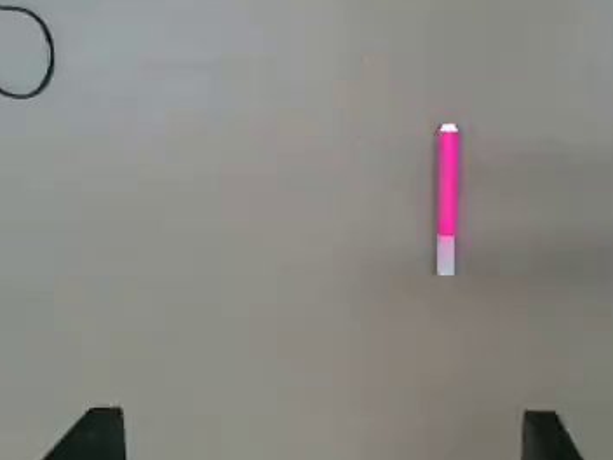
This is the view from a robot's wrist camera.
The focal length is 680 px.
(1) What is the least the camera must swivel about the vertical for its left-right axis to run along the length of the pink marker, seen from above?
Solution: Roughly 88°.
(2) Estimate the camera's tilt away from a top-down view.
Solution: Roughly 12°.
